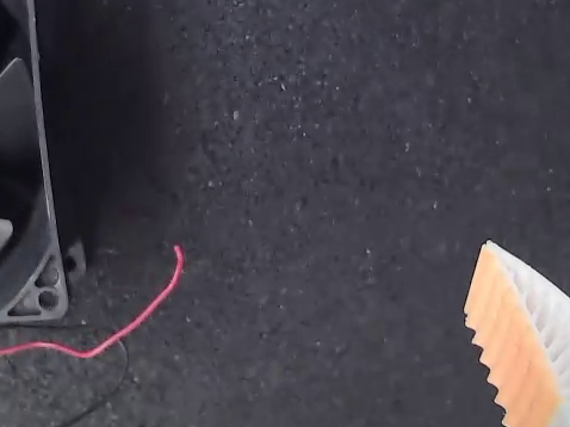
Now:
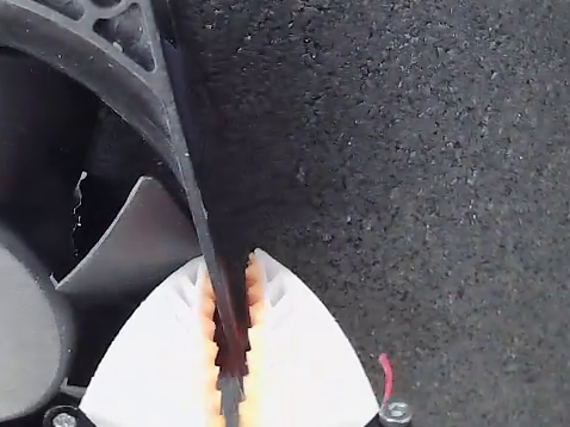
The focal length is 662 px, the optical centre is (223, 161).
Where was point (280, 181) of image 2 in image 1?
[154, 104]
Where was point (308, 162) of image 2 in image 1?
[172, 91]
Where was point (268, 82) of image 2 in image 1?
[143, 37]
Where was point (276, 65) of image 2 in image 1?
[147, 25]
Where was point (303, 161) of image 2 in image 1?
[168, 90]
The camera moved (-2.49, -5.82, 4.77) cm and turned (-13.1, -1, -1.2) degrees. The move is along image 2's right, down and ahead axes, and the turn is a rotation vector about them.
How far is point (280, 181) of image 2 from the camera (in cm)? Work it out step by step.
Same point in image 1: (154, 104)
Lens distortion: small
Without the rotation = (154, 104) rotated by (13.1, 1, 1.2) degrees = (166, -56)
Shift in y = -56 - 181 = -237 px
Pixels from centre = -56 - 161 = -217 px
Depth = (focal length * move down - pixels from centre * move ahead) / shift = (662 * (-5.82) - (-217) * 4.77) / (-237) = (-3852.84 - (-1035.09)) / (-237) = -2817.75 / (-237) = 11.9 cm
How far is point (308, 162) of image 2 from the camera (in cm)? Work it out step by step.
Same point in image 1: (172, 91)
Lens distortion: small
Without the rotation = (172, 91) rotated by (13.1, 1, 1.2) degrees = (184, -70)
Shift in y = -70 - 162 = -232 px
Pixels from centre = -70 - 161 = -231 px
Depth = (focal length * move down - pixels from centre * move ahead) / shift = (662 * (-5.82) - (-231) * 4.77) / (-232) = (-3852.84 - (-1101.87)) / (-232) = -2750.97 / (-232) = 11.9 cm
